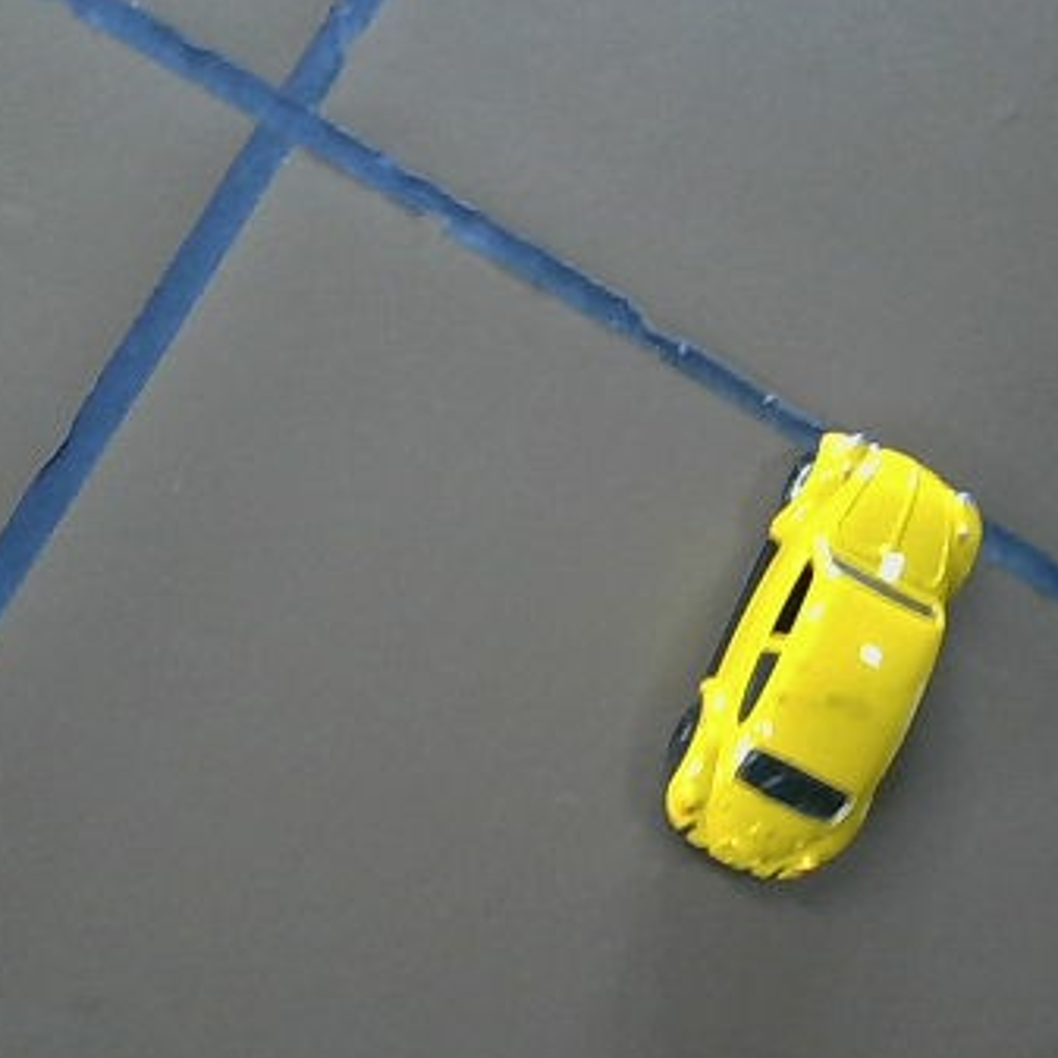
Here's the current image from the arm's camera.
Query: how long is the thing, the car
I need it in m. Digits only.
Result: 0.107
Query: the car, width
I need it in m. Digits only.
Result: 0.048
